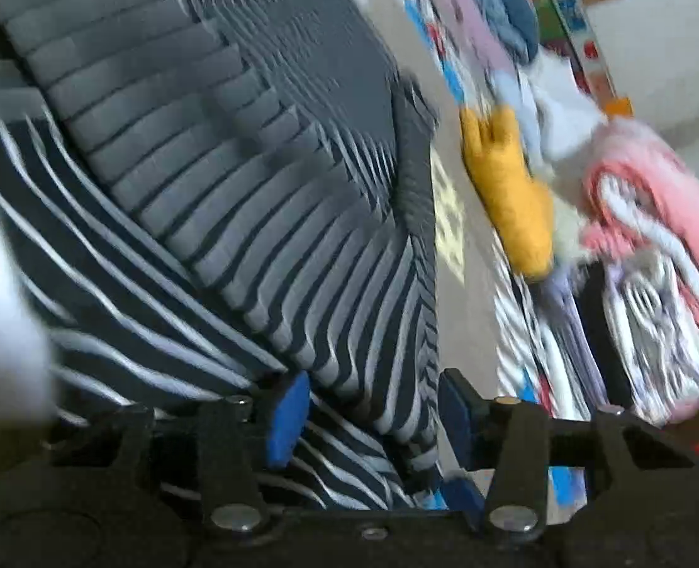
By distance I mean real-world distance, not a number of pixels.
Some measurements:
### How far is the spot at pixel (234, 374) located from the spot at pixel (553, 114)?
That's roughly 1.364 meters.

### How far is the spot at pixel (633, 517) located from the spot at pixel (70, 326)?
That's roughly 0.134 meters.

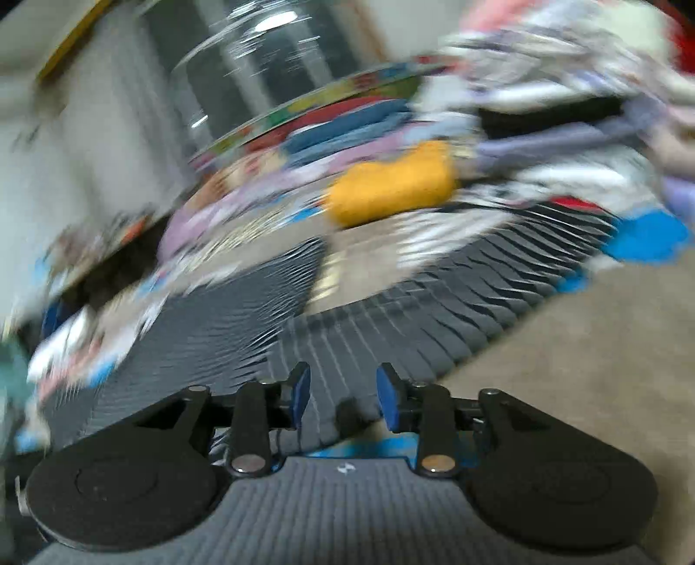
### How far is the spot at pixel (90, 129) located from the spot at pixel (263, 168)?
That's roughly 1.625 meters.

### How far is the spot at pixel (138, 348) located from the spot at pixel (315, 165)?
That's roughly 1.020 meters.

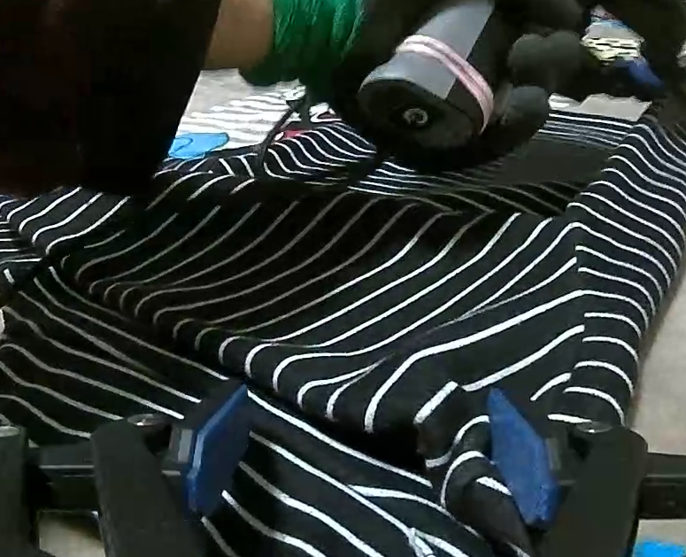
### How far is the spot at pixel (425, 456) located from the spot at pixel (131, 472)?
That's roughly 0.089 meters.

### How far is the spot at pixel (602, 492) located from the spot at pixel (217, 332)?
That's roughly 0.138 meters.

